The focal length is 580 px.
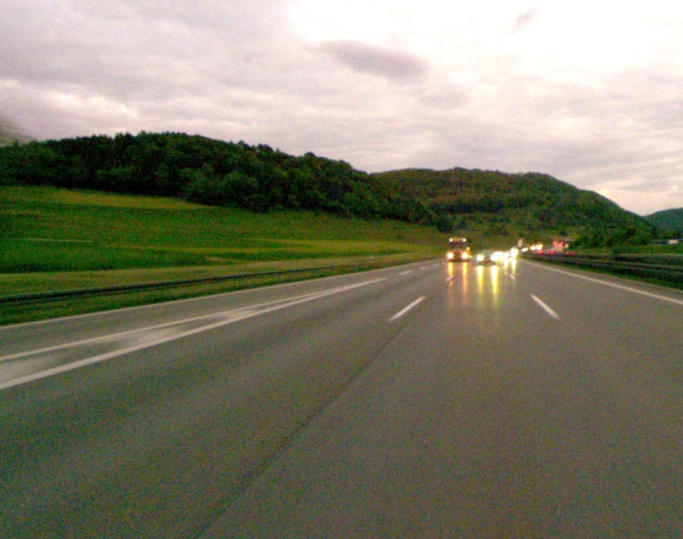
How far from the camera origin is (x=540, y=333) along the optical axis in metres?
10.9

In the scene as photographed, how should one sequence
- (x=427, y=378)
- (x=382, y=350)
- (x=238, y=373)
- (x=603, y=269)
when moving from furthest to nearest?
(x=603, y=269) → (x=382, y=350) → (x=238, y=373) → (x=427, y=378)

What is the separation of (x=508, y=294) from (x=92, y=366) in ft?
45.0

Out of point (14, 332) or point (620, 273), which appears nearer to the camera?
point (14, 332)

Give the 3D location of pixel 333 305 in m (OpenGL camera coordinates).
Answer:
(-0.02, -1.12, -18.71)

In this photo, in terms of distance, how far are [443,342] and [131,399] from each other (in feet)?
16.3

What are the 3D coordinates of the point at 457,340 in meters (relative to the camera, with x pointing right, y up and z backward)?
(2.22, -1.31, -10.46)

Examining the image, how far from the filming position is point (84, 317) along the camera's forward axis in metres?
19.7

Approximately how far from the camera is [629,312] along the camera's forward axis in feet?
43.4

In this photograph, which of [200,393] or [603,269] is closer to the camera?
[200,393]

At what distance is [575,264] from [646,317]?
3104 cm

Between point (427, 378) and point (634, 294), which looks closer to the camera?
point (427, 378)

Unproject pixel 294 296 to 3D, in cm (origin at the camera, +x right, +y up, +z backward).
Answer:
(-145, -104, -2326)

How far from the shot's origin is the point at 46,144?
41319 millimetres

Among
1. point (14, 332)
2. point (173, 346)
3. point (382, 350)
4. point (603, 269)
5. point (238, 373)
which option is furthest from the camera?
point (603, 269)

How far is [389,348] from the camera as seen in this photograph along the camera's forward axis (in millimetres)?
10087

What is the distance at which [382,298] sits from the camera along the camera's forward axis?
66.6 feet

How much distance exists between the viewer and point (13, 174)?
4118 centimetres

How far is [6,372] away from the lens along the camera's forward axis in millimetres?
10333

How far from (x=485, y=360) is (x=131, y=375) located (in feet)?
16.7

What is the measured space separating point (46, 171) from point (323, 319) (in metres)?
32.0

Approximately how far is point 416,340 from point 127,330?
7597 mm

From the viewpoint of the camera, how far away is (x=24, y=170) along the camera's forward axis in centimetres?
4183
